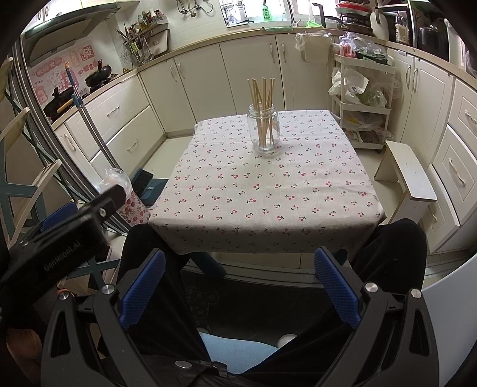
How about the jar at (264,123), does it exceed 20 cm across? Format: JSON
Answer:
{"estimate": false}
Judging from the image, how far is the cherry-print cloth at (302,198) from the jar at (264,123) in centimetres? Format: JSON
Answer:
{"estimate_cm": 21.3}
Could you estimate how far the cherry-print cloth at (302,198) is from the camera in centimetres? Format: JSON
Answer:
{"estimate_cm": 35.3}
